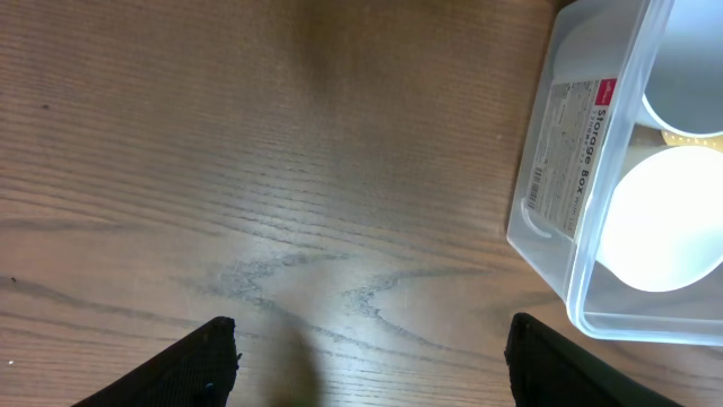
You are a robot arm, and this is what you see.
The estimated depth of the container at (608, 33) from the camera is 0.181 metres.
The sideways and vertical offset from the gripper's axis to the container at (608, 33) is 0.123 metres to the right and 0.069 metres up.
